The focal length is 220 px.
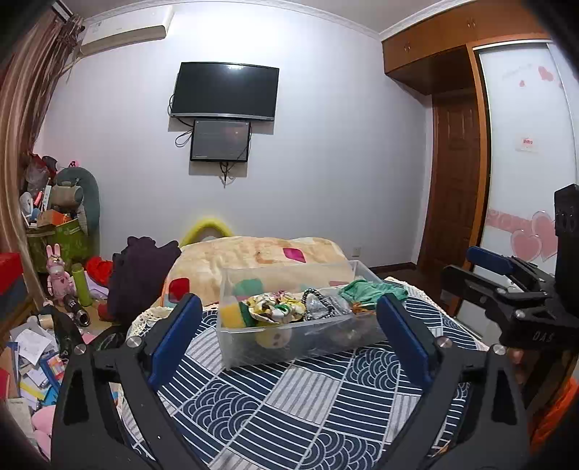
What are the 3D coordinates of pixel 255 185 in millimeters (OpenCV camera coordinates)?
(-249, -351, 1574)

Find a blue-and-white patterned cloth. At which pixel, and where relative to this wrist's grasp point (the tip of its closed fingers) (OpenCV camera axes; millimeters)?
(308, 405), offset (22, 164, 70)

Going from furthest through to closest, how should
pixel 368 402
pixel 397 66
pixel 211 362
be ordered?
pixel 397 66
pixel 211 362
pixel 368 402

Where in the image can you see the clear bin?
(290, 336)

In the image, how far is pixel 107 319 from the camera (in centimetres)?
55.9

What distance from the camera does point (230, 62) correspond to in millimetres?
1236

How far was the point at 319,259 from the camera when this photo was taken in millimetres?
906

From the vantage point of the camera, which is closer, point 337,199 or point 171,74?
point 171,74

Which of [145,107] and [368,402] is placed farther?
[145,107]

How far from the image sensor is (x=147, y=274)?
0.620 metres

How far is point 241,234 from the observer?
1.641 metres

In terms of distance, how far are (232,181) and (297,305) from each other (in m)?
1.376

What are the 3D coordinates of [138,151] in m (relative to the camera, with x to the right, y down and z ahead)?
(-1.069, -0.582, 1.225)

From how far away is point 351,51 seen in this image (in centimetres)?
146.9

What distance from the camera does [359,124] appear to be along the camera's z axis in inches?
66.37

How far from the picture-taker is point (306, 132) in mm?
1574

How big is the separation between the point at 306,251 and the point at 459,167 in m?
1.887

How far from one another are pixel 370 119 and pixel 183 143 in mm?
1558

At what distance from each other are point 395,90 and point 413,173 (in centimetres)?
88.9
